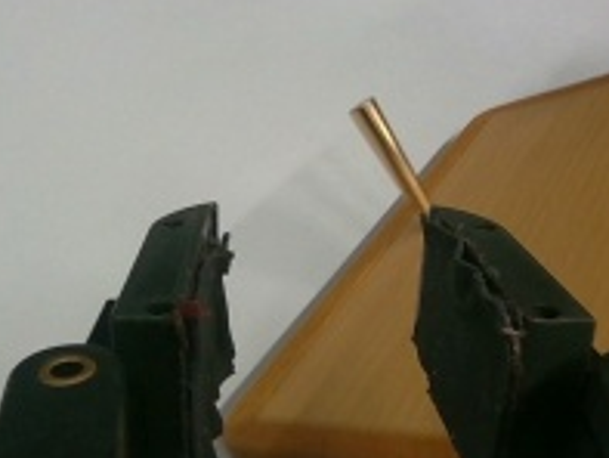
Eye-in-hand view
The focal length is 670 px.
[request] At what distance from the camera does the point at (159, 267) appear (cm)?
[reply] approximately 8.5 cm
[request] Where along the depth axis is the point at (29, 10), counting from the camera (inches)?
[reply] approximately 10.6 in
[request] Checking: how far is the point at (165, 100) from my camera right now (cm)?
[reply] approximately 24.9 cm
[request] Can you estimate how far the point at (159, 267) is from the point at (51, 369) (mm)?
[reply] approximately 20 mm
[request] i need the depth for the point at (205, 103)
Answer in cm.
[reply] approximately 25.2 cm
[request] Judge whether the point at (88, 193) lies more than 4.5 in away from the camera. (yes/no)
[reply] yes
